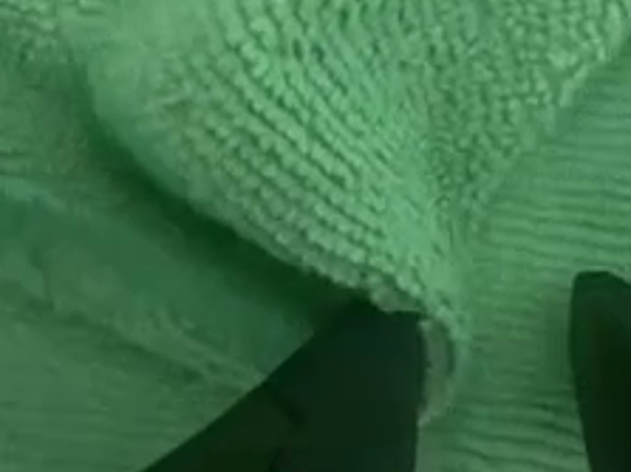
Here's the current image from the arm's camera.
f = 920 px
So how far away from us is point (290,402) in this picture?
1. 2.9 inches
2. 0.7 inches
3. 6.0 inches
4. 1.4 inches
1
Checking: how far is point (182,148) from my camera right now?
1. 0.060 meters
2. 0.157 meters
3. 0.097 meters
3
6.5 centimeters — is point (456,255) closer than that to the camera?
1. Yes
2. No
2
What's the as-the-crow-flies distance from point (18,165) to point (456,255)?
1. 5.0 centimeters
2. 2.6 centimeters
1
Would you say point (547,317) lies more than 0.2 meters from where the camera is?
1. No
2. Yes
1
